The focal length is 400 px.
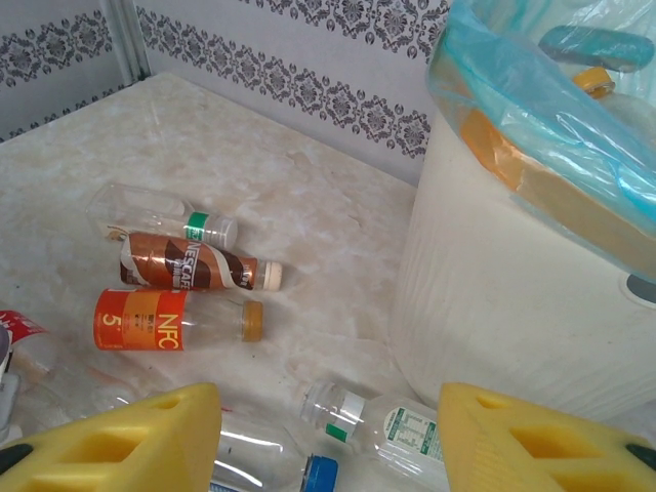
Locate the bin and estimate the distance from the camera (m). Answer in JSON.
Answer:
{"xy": [513, 308], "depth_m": 0.227}

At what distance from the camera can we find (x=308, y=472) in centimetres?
30.9

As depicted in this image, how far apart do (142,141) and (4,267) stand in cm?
26.5

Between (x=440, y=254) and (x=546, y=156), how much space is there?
111 millimetres

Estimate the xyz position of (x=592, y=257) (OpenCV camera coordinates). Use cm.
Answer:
(11.5, 0.3, 17.3)

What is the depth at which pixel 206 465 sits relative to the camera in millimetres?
85

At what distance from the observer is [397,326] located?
0.39m

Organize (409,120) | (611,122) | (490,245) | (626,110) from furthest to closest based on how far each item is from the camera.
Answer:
1. (409,120)
2. (626,110)
3. (490,245)
4. (611,122)

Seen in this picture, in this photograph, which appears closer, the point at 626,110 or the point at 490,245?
the point at 490,245

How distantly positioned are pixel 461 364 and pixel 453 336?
28 mm

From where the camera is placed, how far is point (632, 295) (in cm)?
17.5

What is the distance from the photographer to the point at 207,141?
0.63 m

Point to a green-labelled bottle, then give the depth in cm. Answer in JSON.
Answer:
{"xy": [400, 425], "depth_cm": 31.5}

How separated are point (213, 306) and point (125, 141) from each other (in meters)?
0.37

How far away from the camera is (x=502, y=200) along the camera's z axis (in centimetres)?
19.0

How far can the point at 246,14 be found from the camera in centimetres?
59.2

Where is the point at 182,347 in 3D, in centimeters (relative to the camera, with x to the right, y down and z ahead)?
(-13.5, 9.1, 37.4)

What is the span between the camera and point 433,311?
0.30 m

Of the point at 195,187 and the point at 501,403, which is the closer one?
the point at 501,403
